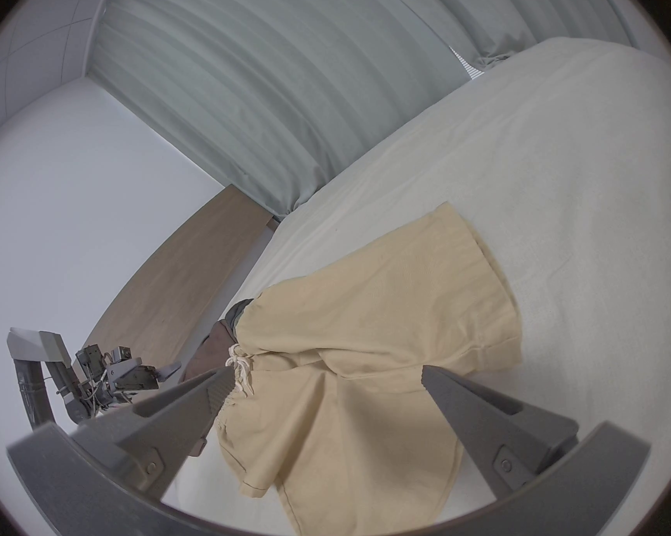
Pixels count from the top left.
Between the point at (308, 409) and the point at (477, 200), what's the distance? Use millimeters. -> roughly 306 millimeters
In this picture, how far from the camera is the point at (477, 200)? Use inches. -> Roughly 8.3 inches from the viewpoint.
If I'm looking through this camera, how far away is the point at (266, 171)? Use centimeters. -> It's roughly 118.6 centimeters from the lens.
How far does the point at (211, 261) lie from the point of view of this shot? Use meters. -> I'd say 0.989 meters.
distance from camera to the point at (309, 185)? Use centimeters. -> Somewhere near 119.0 centimeters.
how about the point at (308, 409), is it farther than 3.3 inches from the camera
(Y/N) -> Y.
